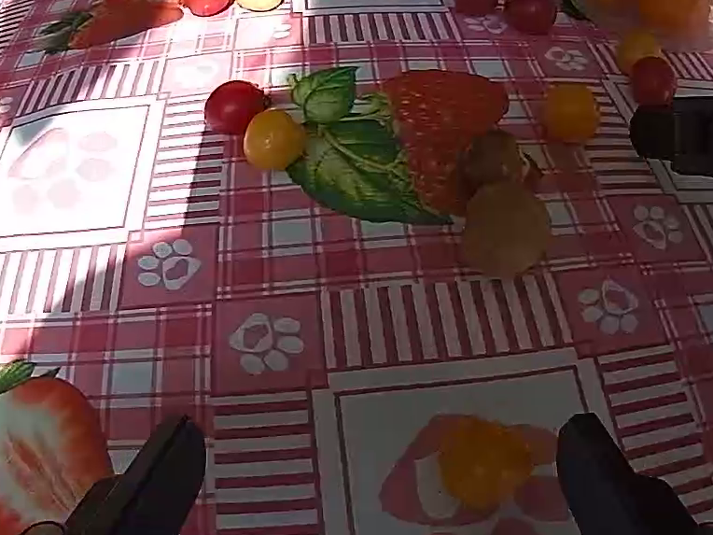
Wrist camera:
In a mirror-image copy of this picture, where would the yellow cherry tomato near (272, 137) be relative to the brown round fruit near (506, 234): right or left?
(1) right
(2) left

1

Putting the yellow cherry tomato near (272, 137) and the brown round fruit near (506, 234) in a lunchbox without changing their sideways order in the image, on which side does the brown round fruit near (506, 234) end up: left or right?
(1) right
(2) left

1

